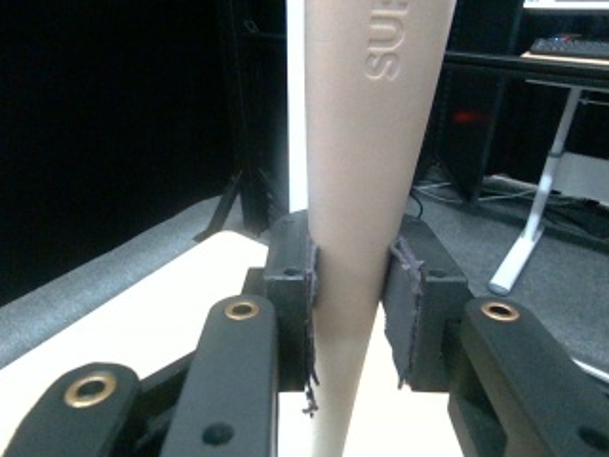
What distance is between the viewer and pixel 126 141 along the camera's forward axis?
1467 millimetres

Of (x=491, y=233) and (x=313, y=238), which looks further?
(x=491, y=233)

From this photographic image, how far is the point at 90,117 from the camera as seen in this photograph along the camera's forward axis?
1.341 metres

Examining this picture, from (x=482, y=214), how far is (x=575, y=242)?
364 mm

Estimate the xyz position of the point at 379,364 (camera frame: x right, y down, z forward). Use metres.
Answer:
(0.084, 0.152, 0.462)

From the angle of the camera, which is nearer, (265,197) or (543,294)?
(543,294)

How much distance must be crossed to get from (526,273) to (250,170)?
3.428 ft

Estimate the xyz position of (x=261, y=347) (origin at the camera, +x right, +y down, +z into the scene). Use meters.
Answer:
(-0.006, 0.018, 0.062)

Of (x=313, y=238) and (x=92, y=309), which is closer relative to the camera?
(x=313, y=238)

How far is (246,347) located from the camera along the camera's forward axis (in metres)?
0.062

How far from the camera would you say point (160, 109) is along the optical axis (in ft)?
5.005

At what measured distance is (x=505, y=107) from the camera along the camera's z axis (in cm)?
178.3

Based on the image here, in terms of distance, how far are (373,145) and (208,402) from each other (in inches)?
1.94

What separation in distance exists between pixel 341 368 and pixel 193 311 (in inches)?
18.32

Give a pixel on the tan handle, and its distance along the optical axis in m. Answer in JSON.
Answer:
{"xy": [360, 191], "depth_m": 0.079}

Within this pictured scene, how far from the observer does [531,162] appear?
1830mm

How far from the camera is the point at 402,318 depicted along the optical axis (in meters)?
0.084

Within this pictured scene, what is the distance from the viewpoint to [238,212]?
6.155 feet
